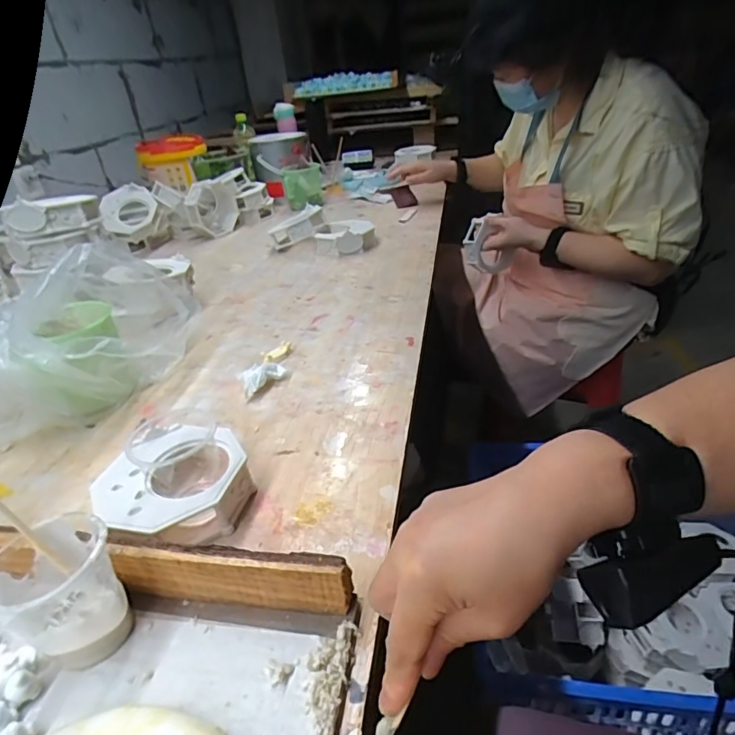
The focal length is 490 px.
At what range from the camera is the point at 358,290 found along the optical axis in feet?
2.54

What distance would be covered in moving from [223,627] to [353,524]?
11.4cm

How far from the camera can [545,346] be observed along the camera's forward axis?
1026 millimetres

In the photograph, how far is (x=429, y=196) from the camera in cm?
122.0

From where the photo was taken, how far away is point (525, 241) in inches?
38.41

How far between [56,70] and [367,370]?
1.56 metres

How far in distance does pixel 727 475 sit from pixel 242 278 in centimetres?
77.4

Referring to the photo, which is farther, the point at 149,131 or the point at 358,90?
the point at 149,131

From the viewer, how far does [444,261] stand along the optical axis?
1.17 m

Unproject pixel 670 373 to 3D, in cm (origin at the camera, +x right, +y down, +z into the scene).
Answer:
(133.1, 2.5, 216.0)

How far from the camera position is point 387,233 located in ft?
3.35

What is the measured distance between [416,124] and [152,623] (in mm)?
1740

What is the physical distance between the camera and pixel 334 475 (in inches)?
16.85

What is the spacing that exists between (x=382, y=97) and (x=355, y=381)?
1342 mm

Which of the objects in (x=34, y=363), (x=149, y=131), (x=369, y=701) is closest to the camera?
(x=369, y=701)

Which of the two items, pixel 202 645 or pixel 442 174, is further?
pixel 442 174

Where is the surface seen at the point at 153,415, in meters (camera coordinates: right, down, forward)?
(-0.233, 0.053, 0.535)

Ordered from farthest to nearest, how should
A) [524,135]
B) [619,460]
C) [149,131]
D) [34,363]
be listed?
[149,131] > [524,135] > [34,363] > [619,460]

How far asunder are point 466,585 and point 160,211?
1.06 meters

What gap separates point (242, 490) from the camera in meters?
0.40

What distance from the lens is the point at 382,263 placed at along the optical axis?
86.7 cm

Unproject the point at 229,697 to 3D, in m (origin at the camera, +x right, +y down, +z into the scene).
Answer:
(-0.077, 0.185, 0.275)

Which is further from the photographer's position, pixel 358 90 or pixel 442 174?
pixel 358 90
